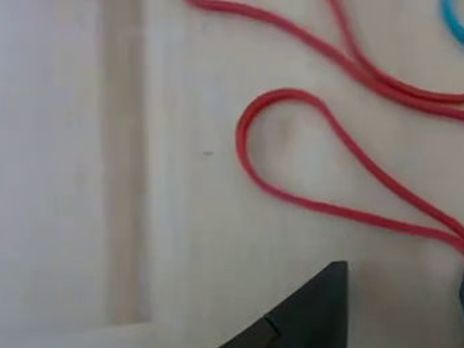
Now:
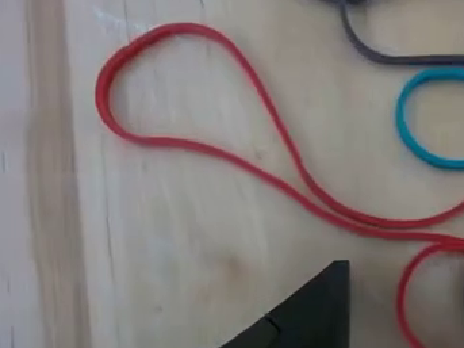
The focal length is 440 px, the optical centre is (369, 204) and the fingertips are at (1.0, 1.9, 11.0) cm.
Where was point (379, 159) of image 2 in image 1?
[423, 39]
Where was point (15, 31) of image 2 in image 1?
out of view
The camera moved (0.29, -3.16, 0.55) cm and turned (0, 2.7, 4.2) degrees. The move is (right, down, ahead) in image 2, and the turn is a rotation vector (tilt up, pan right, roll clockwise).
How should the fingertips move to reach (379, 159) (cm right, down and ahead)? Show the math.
Same point in image 1: (423, 39)
Lens distortion: small
Without the rotation = (423, 39) rotated by (0, -2.7, -4.2) degrees = (390, 37)
Disparity in y = 37 - 159 = -122 px
Pixels from centre = 37 - 204 = -167 px
Depth = (focal length * move down - pixels from centre * move ahead) / disparity = (440 * (-3.16) - (-167) * 0.55) / (-122) = (-1390.4 - (-91.85)) / (-122) = -1298.55 / (-122) = 10.6 cm
Right of the camera = (x - centre x) * depth / focal length = (379 - 369) * 10.6 / 440 = 0.2 cm
Down from the camera = (y - centre y) * depth / focal length = (159 - 204) * 10.6 / 440 = -1.1 cm
From the fingertips = (right, down, depth) - fingertips = (0.2, -1.1, 10.6) - (1.0, 1.9, 11.0) = (-0.8, -3.0, -0.4) cm
Would closing now pinch that exact spot? no
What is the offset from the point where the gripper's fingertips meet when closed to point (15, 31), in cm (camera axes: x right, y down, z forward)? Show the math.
Same point in image 1: out of view, so can't triangulate
Estimated depth ≈ 10.3 cm
Right of the camera = (x - centre x) * depth / focal length = (15 - 369) * 10.3 / 440 = -8.3 cm
Down from the camera = (y - centre y) * depth / focal length = (31 - 204) * 10.3 / 440 = -4.0 cm
From the fingertips = (right, down, depth) - fingertips = (-8.3, -4.0, 10.3) - (1.0, 1.9, 11.0) = (-9.3, -5.9, -0.7) cm
Would closing now pinch that exact spot? no
